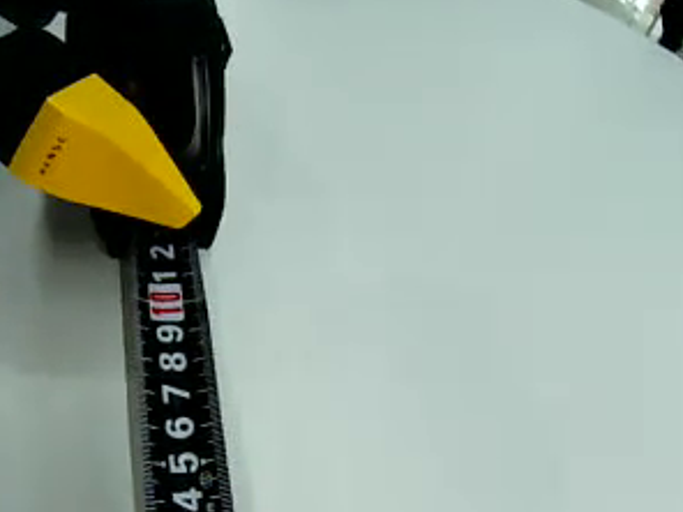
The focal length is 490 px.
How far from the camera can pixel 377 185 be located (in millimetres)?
213

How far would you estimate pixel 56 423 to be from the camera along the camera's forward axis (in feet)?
0.414

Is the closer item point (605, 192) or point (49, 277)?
point (49, 277)

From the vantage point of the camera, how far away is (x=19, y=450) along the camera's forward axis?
118mm

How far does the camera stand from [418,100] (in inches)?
10.20

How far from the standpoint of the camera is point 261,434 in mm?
142

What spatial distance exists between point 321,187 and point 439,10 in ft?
0.772

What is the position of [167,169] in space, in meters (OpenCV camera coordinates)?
(-0.044, -0.024, 0.123)

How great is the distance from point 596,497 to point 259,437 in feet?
0.453

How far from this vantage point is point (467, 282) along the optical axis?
19.6 cm

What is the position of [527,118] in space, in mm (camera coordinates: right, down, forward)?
(118, -89, 282)

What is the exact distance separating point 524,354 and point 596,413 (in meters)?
0.043

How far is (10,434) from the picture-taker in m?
0.120

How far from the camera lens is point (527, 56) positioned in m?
0.339

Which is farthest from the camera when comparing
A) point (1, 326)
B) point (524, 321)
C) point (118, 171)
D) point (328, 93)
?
point (328, 93)

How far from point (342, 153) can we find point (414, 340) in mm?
91

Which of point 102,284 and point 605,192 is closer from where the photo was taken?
point 102,284

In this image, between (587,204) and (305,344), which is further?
(587,204)

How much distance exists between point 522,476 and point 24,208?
0.219 m

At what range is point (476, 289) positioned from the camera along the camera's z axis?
195 millimetres

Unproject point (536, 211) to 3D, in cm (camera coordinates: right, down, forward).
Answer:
(9.9, -2.7, 23.4)

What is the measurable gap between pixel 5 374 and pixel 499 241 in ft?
0.673

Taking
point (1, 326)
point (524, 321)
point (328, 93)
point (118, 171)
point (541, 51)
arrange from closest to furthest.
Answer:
point (118, 171), point (1, 326), point (524, 321), point (328, 93), point (541, 51)
